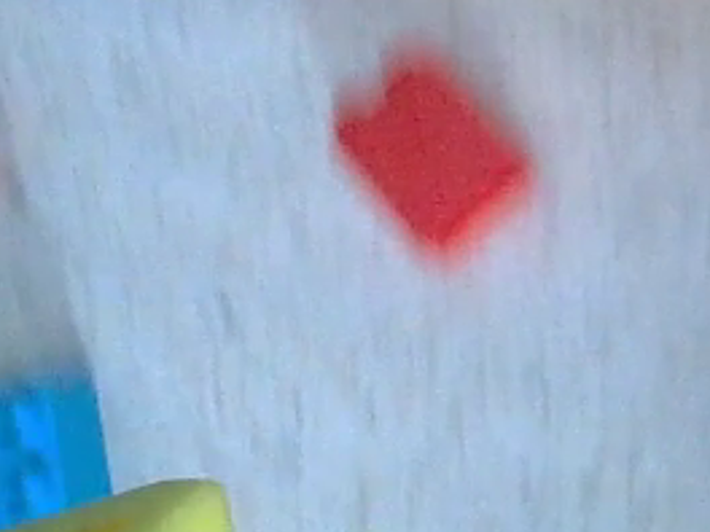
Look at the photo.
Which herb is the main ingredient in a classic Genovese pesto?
Basil
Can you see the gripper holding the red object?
No, it isn't holding it
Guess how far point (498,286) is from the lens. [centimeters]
approximately 24.7 centimetres
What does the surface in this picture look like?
It is a pale, whitish-grey surface with faint streaks like wood grain.
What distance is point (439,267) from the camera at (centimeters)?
approximately 25.3 centimetres
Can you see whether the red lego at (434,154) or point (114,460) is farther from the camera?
point (114,460)
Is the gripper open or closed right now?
Can't tell from this view
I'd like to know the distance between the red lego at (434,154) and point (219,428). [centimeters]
approximately 8.6 centimetres
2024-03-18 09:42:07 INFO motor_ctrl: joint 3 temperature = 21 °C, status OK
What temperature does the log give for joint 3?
21 °C
